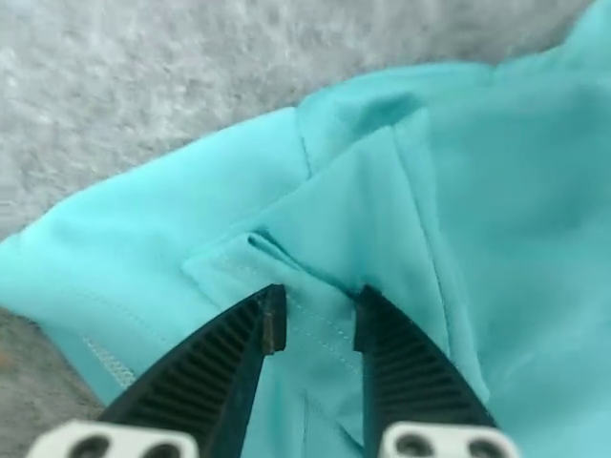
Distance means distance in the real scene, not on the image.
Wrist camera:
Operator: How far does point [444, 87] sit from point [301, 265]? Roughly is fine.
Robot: 0.06 metres
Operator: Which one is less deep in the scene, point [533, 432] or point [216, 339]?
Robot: point [216, 339]
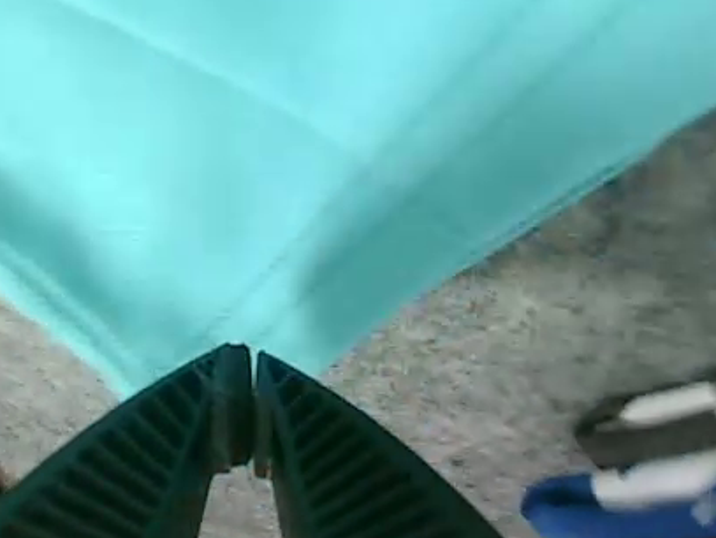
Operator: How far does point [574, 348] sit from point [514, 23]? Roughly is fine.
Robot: 0.06 metres
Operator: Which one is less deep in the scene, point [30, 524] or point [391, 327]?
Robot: point [30, 524]
